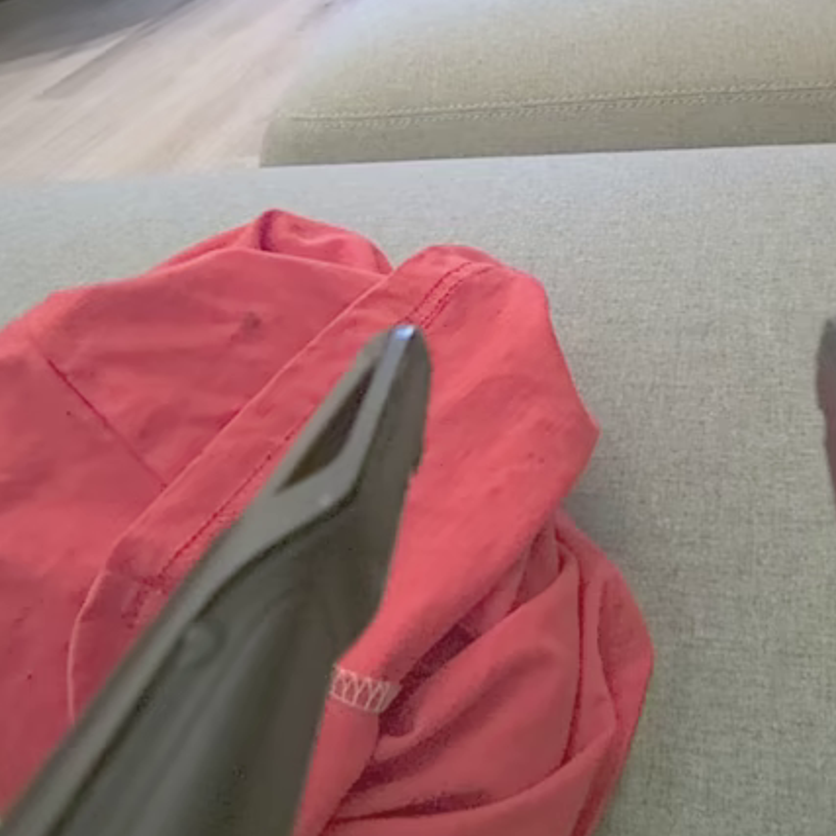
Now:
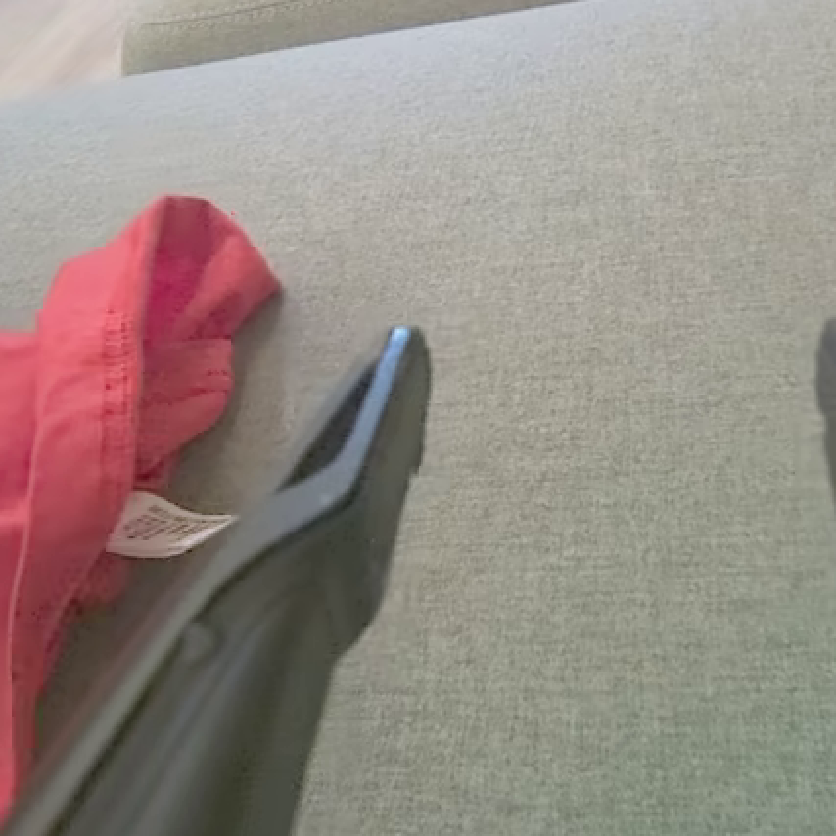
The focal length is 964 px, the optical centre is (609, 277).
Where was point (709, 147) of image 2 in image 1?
[823, 300]
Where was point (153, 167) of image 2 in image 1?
hidden
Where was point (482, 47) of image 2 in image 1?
[616, 184]
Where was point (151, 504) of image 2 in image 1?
hidden
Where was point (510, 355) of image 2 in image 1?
[648, 459]
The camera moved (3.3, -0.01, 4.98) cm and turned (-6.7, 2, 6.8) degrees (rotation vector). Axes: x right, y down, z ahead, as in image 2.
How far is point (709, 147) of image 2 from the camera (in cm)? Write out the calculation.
Match in image 1: (823, 300)
Lens distortion: small
Corrected for the turn = (823, 300) rotated by (6.7, -2, -6.8) degrees = (784, 164)
Shift in x = 784 - 709 = 75 px
Pixels from centre = 784 - 609 = 175 px
Depth = (focal length · move right - pixels from centre · move ahead) / shift = (964 · 3.3 - 175 · 4.98) / 75 = (3181.2 - 871.5) / 75 = 2309.7 / 75 = 30.8 cm
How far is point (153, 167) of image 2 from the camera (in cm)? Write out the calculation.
Match in image 1: hidden, so can't triangulate
Estimated depth ≈ 38.5 cm
